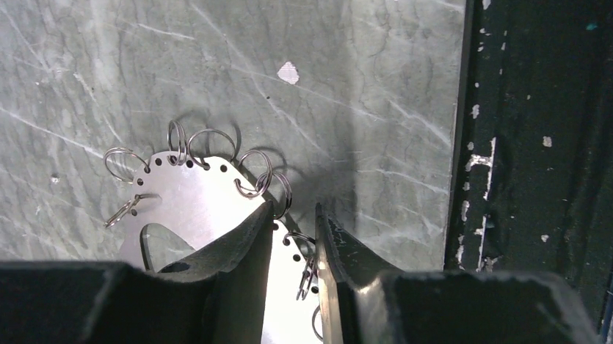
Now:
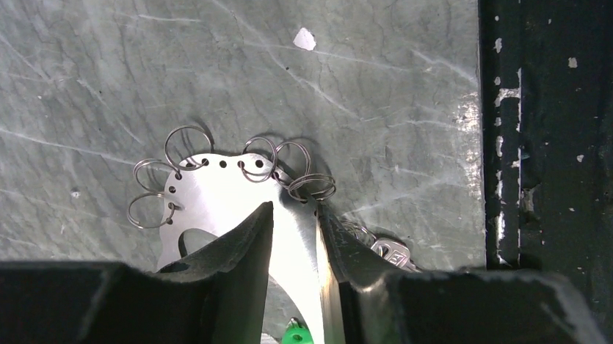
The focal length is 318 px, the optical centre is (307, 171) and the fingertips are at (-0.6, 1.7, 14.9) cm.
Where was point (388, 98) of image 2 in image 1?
[361, 144]
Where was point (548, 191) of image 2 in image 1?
[508, 265]
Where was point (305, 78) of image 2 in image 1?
[284, 110]
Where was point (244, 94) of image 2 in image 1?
[223, 115]
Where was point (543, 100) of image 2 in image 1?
[514, 174]
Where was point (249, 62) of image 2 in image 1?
[233, 85]
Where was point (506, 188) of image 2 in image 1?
[466, 254]
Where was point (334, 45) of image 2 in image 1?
[315, 83]
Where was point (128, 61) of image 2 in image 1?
[122, 65]
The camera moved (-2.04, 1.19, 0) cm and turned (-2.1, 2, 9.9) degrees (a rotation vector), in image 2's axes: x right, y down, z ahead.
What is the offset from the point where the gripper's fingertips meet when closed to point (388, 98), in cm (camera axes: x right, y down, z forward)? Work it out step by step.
In image 1: (361, 144)
Lens distortion: small
Without the rotation = (361, 144) rotated by (2.1, -2, -9.9) degrees = (343, 125)
Disparity in x = 343 - 388 = -45 px
Pixels from centre = 343 - 307 = 36 px
Depth = (focal length * move right - pixels from centre * move ahead) / disparity = (318 * (-2.04) - 36 * 0) / (-45) = (-648.72 - 0) / (-45) = -648.72 / (-45) = 14.4 cm
Right of the camera = (x - centre x) * depth / focal length = (388 - 307) * 14.4 / 318 = 3.7 cm
Down from the camera = (y - centre y) * depth / focal length = (98 - 171) * 14.4 / 318 = -3.3 cm
From the fingertips = (right, down, depth) - fingertips = (3.7, -3.3, 14.4) - (-0.6, 1.7, 14.9) = (4.3, -5.0, -0.5) cm
Is that point where the fingertips would close? no
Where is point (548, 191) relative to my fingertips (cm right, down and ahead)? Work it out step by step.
In image 1: (508, 265)
Lens distortion: small
Without the rotation = (508, 265) rotated by (2.1, -2, -9.9) degrees = (503, 217)
Disparity in x = 503 - 548 = -45 px
Pixels from centre = 503 - 307 = 196 px
Depth = (focal length * move right - pixels from centre * move ahead) / disparity = (318 * (-2.04) - 196 * 0) / (-45) = (-648.72 - 0) / (-45) = -648.72 / (-45) = 14.4 cm
Right of the camera = (x - centre x) * depth / focal length = (548 - 307) * 14.4 / 318 = 10.9 cm
Down from the camera = (y - centre y) * depth / focal length = (191 - 171) * 14.4 / 318 = 0.9 cm
From the fingertips = (right, down, depth) - fingertips = (10.9, 0.9, 14.4) - (-0.6, 1.7, 14.9) = (11.5, -0.8, -0.5) cm
Is that point where the fingertips would close? no
